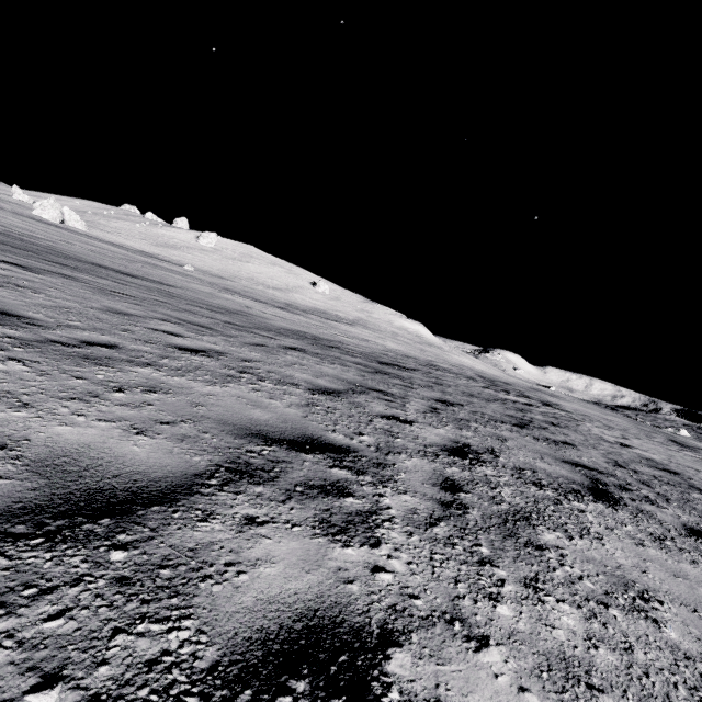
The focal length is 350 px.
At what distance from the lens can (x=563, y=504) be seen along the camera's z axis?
154 inches

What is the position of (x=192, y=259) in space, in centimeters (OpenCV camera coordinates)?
(-2517, -1455, 5575)

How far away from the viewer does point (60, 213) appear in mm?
41844

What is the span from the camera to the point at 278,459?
8.79ft

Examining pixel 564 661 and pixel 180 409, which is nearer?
pixel 564 661

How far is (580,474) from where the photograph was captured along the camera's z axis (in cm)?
569

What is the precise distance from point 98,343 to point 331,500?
3454 mm

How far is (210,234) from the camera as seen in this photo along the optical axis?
230 feet

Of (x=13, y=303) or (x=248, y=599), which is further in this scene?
(x=13, y=303)

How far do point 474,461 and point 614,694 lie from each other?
295 centimetres

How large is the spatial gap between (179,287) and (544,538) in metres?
18.7

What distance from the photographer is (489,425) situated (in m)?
7.55

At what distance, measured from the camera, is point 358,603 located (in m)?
1.54

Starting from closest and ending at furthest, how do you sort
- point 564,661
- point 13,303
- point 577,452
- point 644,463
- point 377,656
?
point 377,656, point 564,661, point 13,303, point 577,452, point 644,463

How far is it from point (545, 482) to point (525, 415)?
26.9 ft

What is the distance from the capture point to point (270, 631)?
128 centimetres

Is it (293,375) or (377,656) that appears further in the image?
(293,375)

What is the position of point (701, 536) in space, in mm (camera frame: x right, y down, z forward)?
(4407, 2338, 4414)

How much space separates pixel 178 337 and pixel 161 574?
17.0ft

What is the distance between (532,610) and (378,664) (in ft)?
3.58

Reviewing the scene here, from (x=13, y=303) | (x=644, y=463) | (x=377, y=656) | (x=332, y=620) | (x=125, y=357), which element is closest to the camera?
(x=377, y=656)

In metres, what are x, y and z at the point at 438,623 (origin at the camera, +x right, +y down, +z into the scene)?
(0.39, 1.23, 1.58)

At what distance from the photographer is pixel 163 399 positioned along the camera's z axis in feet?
10.1
